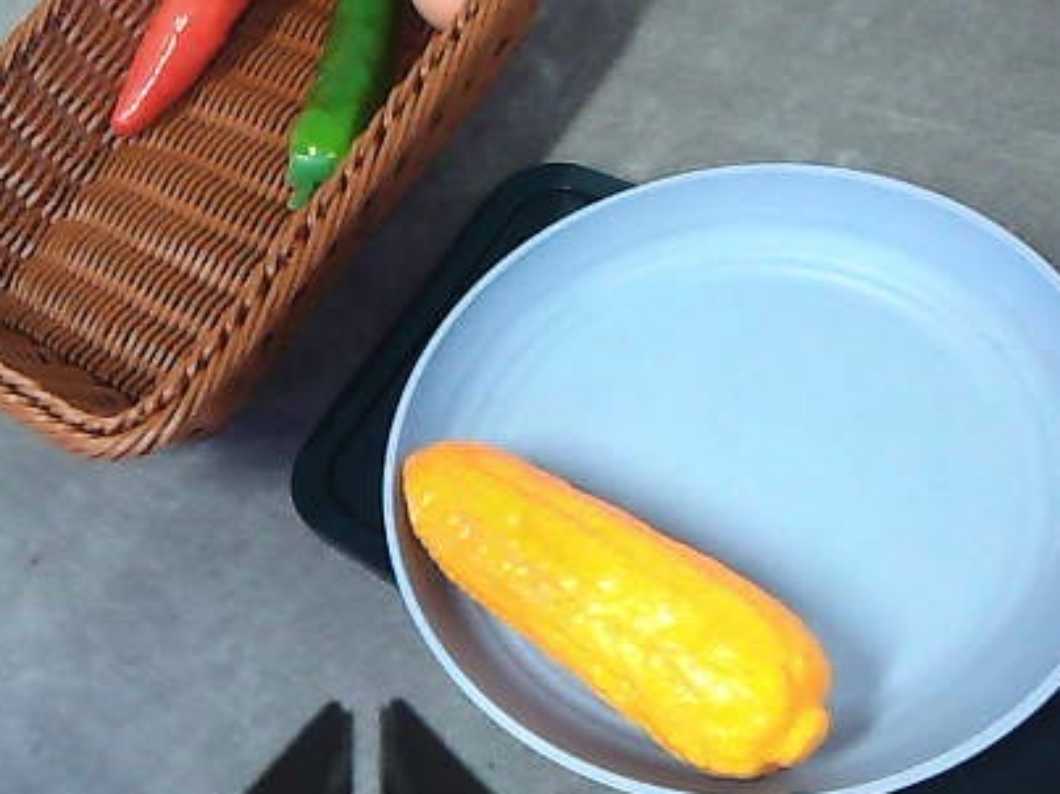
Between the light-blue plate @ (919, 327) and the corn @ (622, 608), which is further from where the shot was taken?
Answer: light-blue plate
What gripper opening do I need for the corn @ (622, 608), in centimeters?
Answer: 4
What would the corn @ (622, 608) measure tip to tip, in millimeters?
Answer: 137
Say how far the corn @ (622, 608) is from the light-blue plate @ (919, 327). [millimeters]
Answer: 135
